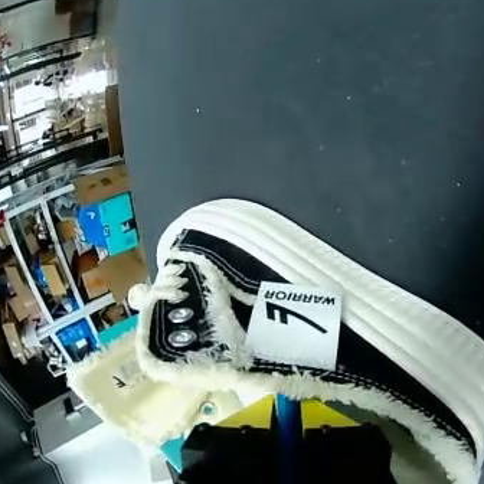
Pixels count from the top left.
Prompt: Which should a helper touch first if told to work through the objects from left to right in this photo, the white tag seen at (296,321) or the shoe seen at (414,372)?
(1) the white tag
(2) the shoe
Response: (1) the white tag

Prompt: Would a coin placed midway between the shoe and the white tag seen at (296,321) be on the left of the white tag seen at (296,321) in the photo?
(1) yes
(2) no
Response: (2) no

